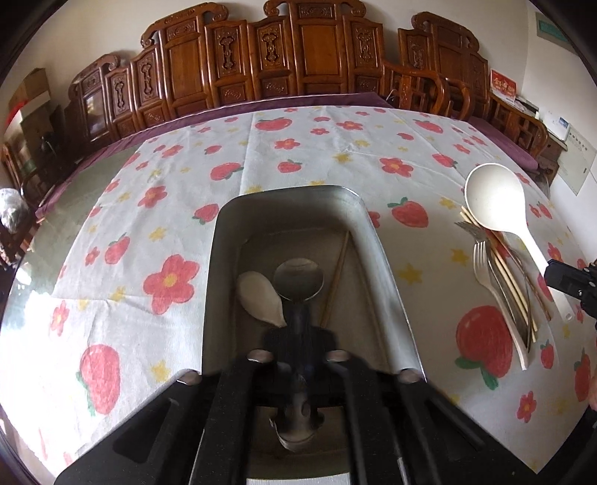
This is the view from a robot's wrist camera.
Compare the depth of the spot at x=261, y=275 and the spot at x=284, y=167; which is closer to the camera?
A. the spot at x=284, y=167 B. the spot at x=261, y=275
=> B
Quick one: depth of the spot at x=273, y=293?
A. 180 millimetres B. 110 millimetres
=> A
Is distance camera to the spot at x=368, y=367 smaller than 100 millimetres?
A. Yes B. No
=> A
